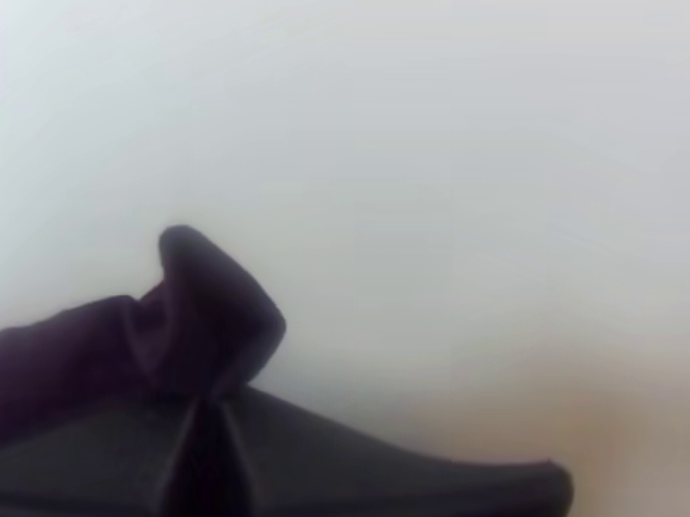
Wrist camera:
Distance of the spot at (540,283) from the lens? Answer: It's about 34.9 cm away.
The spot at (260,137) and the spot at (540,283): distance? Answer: 22.0 cm or so.
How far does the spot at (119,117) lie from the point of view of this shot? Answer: About 34.0 cm.
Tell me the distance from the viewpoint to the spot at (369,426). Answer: Around 37.7 cm.
